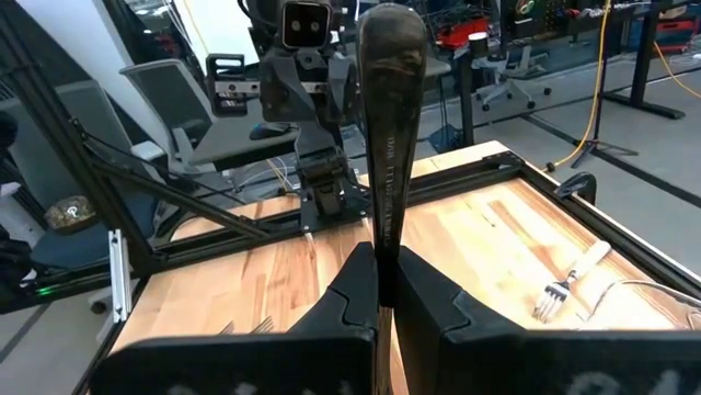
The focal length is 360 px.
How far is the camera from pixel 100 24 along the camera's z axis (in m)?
2.791

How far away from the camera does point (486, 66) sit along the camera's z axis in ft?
10.957

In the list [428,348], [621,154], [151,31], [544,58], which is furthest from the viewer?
[544,58]

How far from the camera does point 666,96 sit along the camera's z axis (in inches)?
111.67

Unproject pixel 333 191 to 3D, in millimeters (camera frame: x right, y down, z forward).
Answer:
(-43, -10, 651)

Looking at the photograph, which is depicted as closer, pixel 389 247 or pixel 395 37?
pixel 395 37

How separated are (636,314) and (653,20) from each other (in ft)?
10.348

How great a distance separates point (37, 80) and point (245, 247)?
39.1cm

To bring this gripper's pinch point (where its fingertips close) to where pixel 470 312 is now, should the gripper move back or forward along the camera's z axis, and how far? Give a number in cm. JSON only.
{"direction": "back", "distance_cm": 4.4}

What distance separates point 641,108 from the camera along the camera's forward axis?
9.042ft

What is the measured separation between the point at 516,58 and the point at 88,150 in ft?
11.402

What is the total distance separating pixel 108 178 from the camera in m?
0.574

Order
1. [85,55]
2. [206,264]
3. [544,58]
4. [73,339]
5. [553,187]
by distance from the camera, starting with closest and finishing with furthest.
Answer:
1. [553,187]
2. [206,264]
3. [73,339]
4. [85,55]
5. [544,58]

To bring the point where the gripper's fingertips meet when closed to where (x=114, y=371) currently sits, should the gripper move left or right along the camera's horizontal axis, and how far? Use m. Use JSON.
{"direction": "left", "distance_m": 0.035}

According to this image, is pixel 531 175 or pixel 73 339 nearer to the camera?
pixel 531 175

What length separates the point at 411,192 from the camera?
0.694m

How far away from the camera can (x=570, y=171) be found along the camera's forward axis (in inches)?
87.41

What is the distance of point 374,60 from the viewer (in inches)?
2.83

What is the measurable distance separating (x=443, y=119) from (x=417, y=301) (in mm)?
3393

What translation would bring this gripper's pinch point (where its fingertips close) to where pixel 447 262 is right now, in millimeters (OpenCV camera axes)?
(122, 78, 414)

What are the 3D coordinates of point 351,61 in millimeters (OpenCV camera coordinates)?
(-6, -132, 346)

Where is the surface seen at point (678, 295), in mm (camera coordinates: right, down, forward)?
(359, 110, 393)

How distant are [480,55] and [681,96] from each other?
1910 millimetres

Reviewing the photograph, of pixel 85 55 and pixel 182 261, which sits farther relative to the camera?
pixel 85 55

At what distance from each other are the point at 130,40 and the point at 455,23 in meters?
2.686

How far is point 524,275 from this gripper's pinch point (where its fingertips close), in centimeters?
42.9

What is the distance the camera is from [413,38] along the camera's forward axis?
2.77 inches
